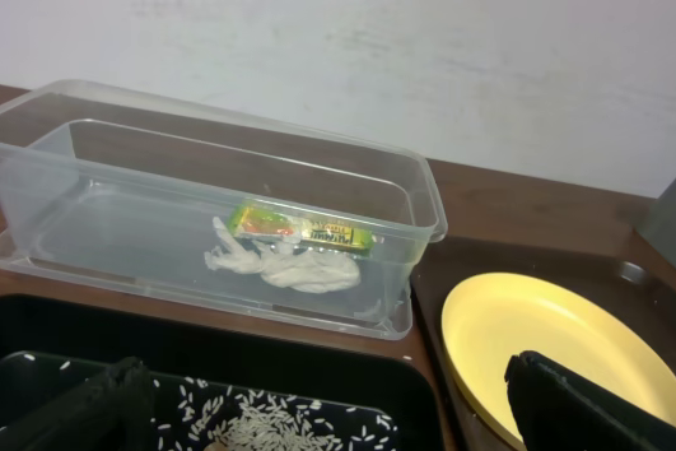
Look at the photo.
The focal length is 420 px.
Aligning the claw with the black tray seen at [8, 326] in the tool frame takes 18.3 cm left and 8.1 cm down.
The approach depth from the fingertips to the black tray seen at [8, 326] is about 11.6 cm.
